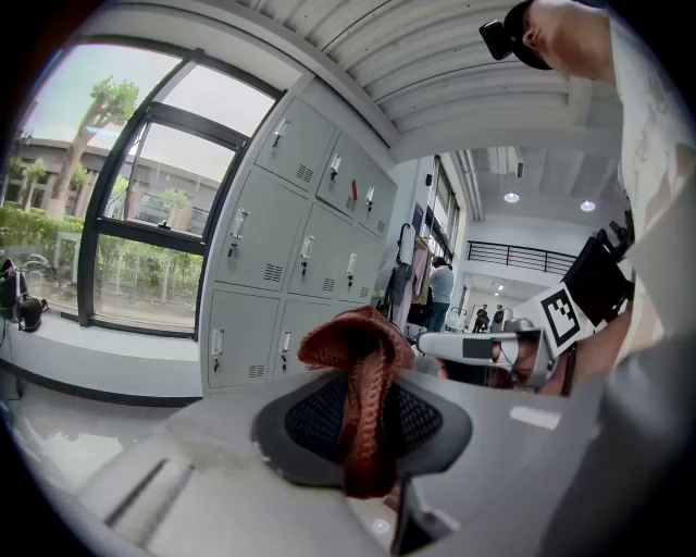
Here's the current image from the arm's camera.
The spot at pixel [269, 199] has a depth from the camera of 0.558 meters.
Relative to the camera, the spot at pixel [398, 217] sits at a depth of 1.463 meters.
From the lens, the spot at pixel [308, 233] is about 0.704 meters away.
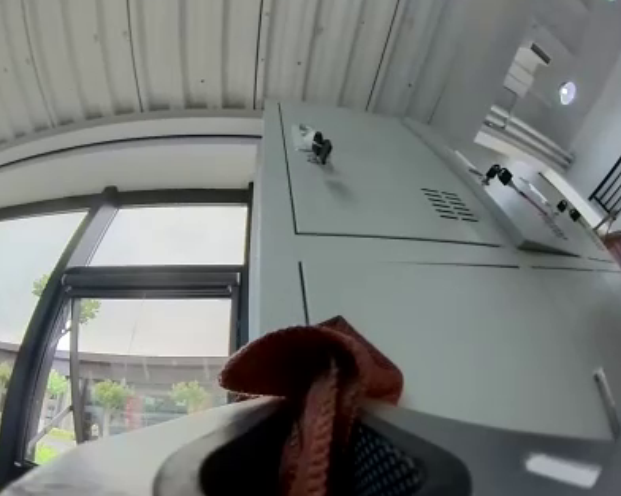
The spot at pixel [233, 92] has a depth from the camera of 1.175 meters.
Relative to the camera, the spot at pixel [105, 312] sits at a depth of 0.848 meters.
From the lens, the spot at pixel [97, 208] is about 1.229 meters away.
